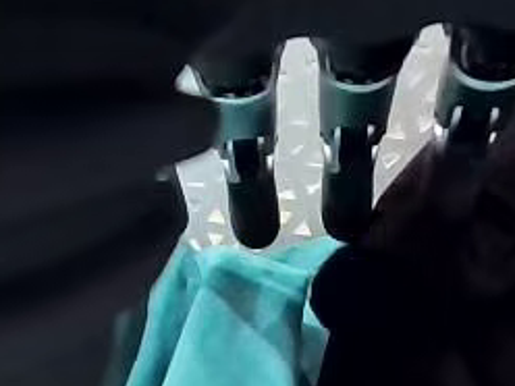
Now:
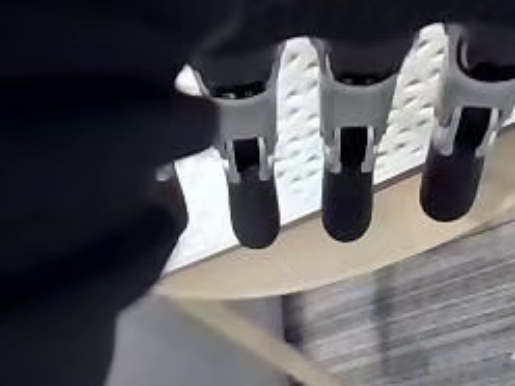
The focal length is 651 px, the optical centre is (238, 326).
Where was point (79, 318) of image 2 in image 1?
on the gripper
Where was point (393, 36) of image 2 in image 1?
on the gripper
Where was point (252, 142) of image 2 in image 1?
on the gripper
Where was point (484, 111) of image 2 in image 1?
on the gripper
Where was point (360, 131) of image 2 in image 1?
on the gripper
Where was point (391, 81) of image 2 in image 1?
on the gripper
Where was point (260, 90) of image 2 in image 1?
on the gripper
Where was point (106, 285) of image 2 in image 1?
on the gripper
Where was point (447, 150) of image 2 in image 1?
on the gripper
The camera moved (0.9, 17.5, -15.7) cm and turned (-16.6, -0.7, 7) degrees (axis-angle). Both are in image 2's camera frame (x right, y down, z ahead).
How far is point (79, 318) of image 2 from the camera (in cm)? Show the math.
In image 1: it moves with the camera, so can't triangulate
Depth: about 6.4 cm
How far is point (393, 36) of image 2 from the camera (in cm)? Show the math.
In image 1: it moves with the camera, so can't triangulate
Depth: about 8.2 cm
